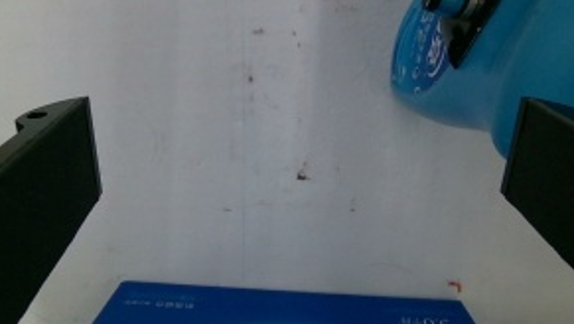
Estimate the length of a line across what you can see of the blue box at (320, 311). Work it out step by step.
Physical span ~ 24.4 cm
Opposite edges: (103, 311), (466, 311)
Span in pixels = 466 - 103 = 363 px
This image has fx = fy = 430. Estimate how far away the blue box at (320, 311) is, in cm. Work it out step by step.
Distance from the camera = focal length * physical span / span in pixels = 430 * 24.4 / 363 = 28.9 cm
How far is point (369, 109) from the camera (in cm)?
28.9
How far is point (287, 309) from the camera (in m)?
0.290
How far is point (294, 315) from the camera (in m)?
0.284
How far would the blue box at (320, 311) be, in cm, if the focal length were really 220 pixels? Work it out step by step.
Distance from the camera = focal length * physical span / span in pixels = 220 * 24.4 / 363 = 14.8 cm
